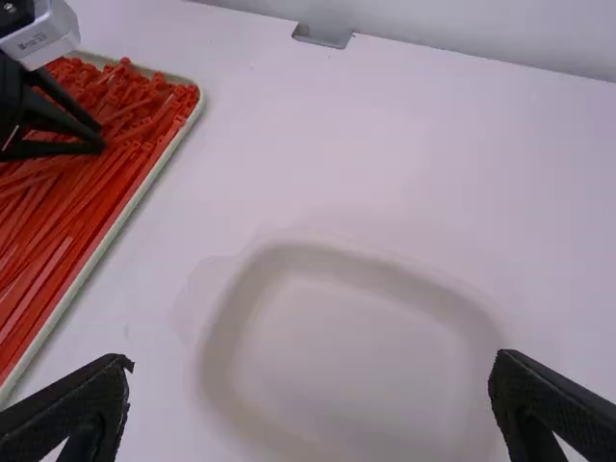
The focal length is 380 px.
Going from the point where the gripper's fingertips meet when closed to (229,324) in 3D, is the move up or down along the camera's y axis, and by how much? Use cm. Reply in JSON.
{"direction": "down", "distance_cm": 2.7}

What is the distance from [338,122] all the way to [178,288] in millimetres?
211

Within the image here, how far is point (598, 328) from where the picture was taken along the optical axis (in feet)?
0.864

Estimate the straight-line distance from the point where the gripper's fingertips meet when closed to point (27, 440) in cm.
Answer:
5.8

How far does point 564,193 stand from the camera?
1.027ft

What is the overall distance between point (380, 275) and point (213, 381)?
14.0 centimetres

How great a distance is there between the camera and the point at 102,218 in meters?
0.319

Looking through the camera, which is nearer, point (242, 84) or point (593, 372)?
point (593, 372)

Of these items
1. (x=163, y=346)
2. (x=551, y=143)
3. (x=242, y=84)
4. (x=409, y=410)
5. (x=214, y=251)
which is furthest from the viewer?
(x=242, y=84)

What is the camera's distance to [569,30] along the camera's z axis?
359 millimetres

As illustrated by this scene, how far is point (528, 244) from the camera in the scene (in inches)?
11.62

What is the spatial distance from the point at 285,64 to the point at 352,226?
0.689ft

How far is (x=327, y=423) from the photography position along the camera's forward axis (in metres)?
0.247

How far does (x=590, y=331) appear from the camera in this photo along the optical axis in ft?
0.862

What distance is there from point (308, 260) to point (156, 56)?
1.045 ft

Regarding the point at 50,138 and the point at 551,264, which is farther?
the point at 50,138

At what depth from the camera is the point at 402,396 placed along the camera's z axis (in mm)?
251

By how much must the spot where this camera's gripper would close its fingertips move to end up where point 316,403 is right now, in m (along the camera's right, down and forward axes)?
(0.004, 0.079, 0.158)

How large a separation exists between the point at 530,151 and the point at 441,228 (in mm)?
117

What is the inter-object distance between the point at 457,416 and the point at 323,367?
0.301 feet

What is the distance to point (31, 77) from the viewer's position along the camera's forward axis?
28.1cm

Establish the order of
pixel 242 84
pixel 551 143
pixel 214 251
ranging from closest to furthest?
pixel 214 251 → pixel 551 143 → pixel 242 84

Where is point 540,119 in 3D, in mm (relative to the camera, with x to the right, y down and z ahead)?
(216, -108, 350)

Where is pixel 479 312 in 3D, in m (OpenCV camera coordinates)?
(0.110, 0.050, 0.243)

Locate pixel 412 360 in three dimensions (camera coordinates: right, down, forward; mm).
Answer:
(72, 87, 261)

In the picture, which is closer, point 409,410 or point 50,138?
point 409,410

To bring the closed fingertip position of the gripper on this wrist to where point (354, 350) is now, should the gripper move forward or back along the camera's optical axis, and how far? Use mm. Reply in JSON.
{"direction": "forward", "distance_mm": 172}
